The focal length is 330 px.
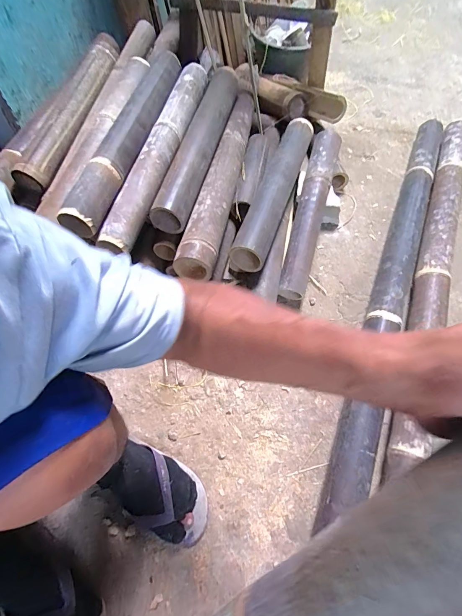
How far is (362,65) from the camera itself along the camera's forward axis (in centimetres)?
128.7

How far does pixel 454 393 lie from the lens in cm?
16.6

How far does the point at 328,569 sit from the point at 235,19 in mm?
1423

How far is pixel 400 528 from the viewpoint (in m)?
0.172

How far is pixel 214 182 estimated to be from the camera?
0.760 m

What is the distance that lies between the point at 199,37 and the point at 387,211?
0.798 meters

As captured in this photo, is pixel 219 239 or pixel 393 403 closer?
pixel 393 403

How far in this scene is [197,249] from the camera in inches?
25.51

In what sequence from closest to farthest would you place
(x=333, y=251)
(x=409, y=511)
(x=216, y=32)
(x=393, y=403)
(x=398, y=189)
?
(x=409, y=511)
(x=393, y=403)
(x=333, y=251)
(x=398, y=189)
(x=216, y=32)

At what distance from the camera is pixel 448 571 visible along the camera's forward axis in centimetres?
15.6

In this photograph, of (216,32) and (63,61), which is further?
(216,32)

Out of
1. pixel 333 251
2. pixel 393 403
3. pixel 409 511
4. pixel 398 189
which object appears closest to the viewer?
pixel 409 511

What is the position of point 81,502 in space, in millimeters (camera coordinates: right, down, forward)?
(-264, 345, 555)

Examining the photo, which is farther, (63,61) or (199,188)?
(63,61)

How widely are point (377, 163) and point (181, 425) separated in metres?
0.940

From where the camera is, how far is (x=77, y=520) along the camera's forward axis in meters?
0.544

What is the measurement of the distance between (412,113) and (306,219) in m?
0.737

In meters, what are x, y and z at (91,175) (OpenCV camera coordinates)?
(-0.251, -0.234, 0.586)

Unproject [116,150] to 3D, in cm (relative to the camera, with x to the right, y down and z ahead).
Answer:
(-22.3, -30.1, 63.5)

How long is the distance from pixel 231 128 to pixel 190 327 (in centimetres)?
73.0

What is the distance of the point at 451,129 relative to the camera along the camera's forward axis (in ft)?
3.216

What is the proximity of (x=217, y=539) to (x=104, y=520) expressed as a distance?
199 mm

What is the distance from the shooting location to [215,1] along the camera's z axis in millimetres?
881
